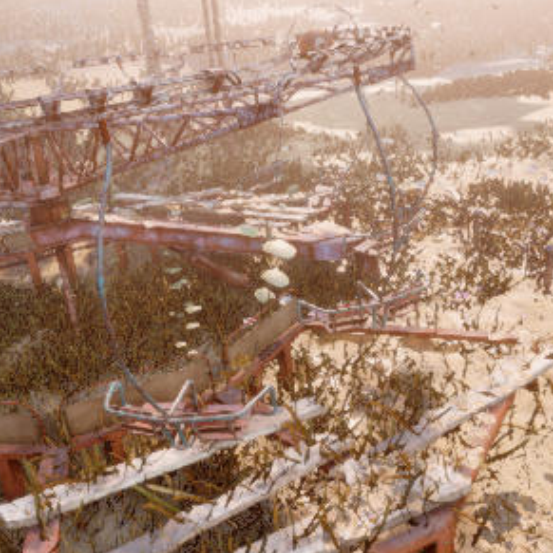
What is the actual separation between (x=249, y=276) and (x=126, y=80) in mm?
26561

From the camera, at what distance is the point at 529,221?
1237 centimetres

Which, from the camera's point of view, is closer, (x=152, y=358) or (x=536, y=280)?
(x=152, y=358)

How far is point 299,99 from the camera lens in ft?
93.1

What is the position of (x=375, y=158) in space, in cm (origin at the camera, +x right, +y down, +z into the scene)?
(263, -329, 1707)

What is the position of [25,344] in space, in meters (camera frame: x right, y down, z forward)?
(-3.93, 1.05, 9.12)

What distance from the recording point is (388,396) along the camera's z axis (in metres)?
7.48

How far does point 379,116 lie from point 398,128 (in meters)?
3.16

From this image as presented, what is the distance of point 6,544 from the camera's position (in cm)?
532

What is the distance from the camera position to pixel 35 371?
8457 millimetres

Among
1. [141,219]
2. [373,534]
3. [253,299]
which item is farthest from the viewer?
[253,299]

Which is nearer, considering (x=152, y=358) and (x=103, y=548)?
(x=103, y=548)

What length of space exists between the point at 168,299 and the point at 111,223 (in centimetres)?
162

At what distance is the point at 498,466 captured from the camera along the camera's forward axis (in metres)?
6.26

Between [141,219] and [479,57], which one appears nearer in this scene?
[141,219]

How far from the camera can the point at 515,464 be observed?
6268 millimetres

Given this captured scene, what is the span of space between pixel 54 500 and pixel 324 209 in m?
8.36

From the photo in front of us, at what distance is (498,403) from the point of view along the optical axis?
19.9ft

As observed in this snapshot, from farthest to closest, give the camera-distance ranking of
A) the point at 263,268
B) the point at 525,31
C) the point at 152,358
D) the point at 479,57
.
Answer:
the point at 525,31 > the point at 479,57 > the point at 263,268 > the point at 152,358

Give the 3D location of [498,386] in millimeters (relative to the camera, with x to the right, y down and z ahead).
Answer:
(2116, 1056, 6235)

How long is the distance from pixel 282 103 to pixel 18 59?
37.8m

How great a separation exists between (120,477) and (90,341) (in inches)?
142

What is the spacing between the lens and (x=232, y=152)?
18239mm
